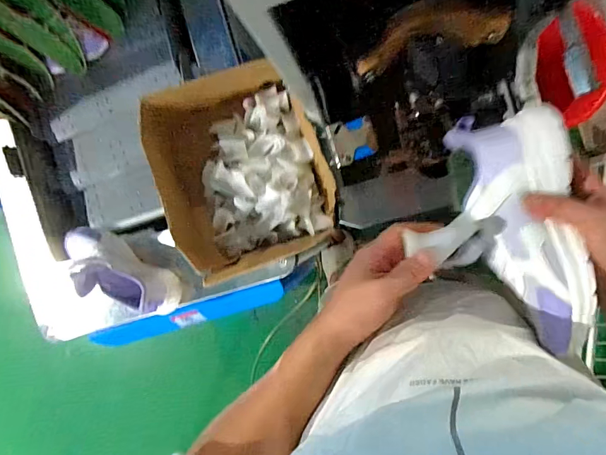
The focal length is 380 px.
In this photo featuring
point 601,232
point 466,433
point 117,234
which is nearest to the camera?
point 466,433

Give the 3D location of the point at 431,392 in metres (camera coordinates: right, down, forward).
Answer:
(0.105, 0.134, 0.305)

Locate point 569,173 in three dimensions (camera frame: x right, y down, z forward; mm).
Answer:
(268, -54, 369)

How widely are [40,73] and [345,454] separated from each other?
0.92 m

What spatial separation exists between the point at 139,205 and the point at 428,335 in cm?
75.3

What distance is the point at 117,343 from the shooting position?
0.94 meters

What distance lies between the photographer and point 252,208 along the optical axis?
0.70 metres

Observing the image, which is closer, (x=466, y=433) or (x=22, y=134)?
(x=466, y=433)

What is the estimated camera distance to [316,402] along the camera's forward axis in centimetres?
39.5

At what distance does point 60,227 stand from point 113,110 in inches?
11.28

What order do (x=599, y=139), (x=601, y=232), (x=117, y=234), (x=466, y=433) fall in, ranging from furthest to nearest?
1. (x=599, y=139)
2. (x=117, y=234)
3. (x=601, y=232)
4. (x=466, y=433)

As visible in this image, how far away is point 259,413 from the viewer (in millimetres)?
384

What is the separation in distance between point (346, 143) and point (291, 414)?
1.094 ft

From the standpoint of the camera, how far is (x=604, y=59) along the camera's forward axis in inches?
39.65

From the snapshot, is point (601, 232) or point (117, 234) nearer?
point (601, 232)

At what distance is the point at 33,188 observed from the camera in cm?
86.6

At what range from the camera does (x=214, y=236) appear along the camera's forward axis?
0.73 meters

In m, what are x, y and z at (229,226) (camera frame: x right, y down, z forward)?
(-0.136, -0.002, 0.723)

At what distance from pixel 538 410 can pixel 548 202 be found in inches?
8.06

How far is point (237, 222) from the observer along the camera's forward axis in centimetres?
71.5

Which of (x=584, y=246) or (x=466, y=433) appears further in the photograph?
(x=584, y=246)

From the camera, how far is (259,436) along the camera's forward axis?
379 mm

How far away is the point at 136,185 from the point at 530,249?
2.678 ft
